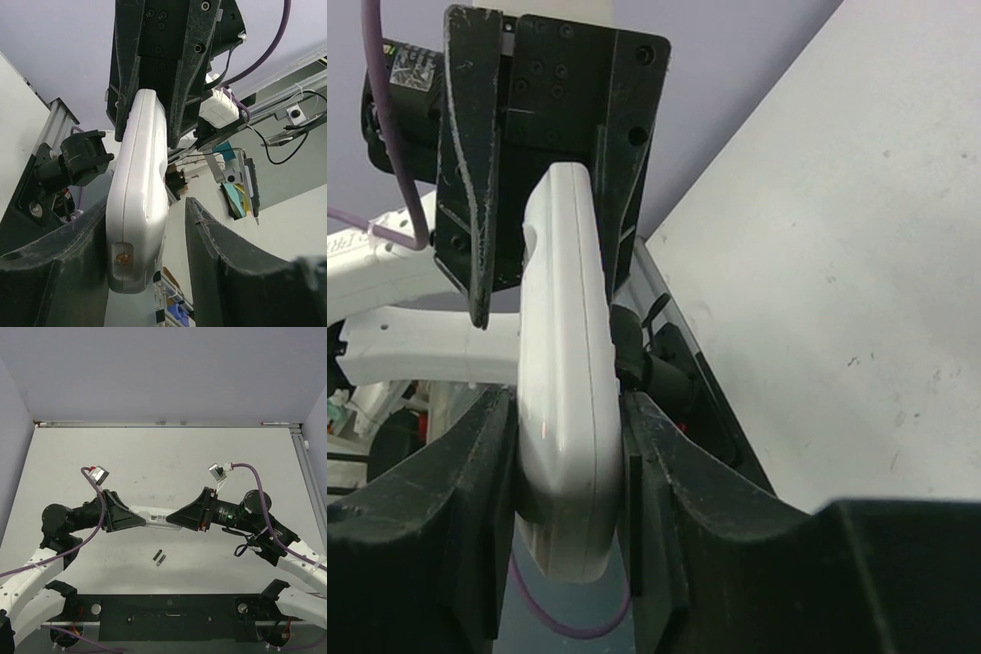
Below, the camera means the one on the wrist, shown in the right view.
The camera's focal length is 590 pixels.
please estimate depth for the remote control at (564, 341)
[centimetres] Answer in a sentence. Seen from the camera, the remote control at (564, 341) lies at a depth of 13.9 centimetres.
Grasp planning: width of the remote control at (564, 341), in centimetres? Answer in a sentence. The width across the remote control at (564, 341) works out to 2.3 centimetres.
